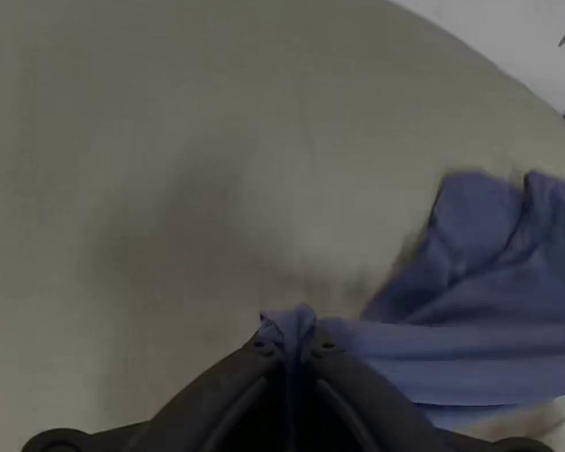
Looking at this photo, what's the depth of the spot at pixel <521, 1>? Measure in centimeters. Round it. 54cm
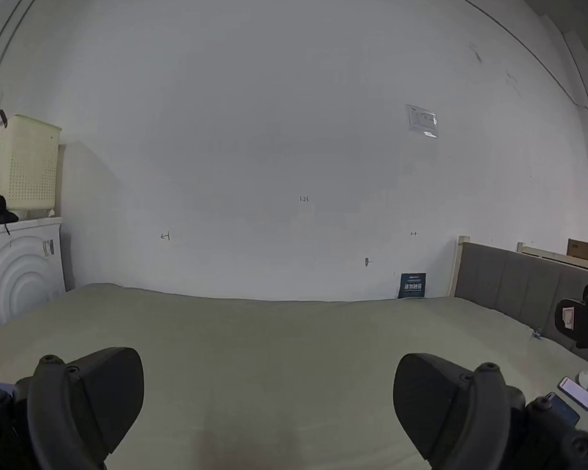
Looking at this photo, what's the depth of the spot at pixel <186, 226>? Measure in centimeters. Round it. 101cm
